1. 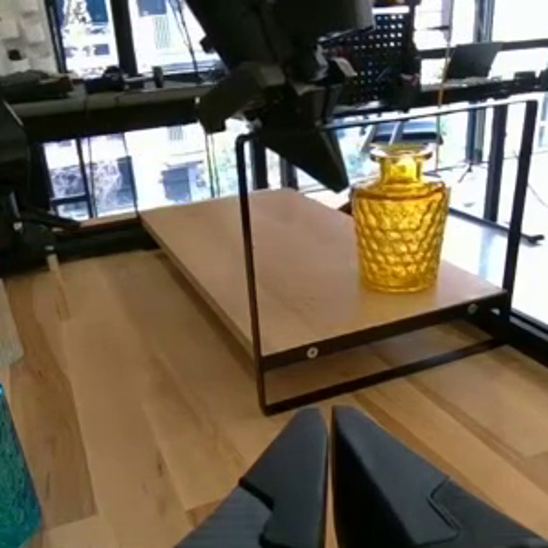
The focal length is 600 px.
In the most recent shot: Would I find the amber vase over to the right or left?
Right.
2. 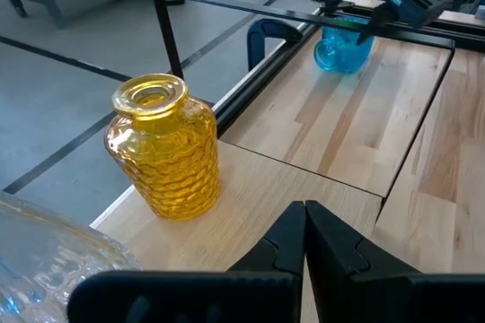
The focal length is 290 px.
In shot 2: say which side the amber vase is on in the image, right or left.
Left.
